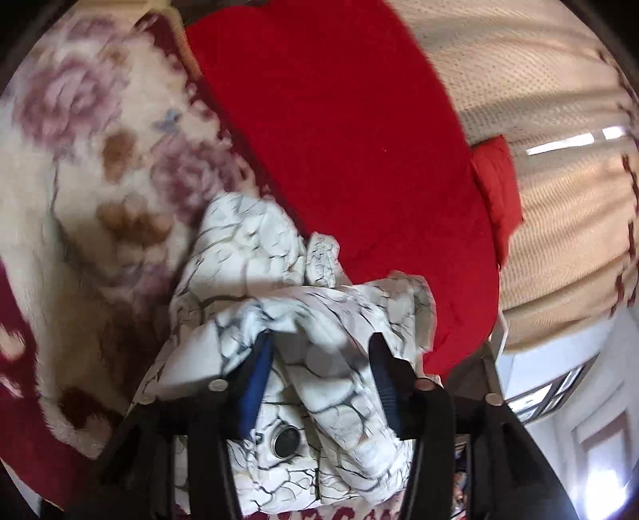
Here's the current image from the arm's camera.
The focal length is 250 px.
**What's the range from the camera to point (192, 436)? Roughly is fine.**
It's 5 centimetres away.

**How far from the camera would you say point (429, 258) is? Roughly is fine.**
It's roughly 58 centimetres from the lens.

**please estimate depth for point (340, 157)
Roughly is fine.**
Depth: 43 centimetres.

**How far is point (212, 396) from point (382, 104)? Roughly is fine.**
My estimate is 57 centimetres.

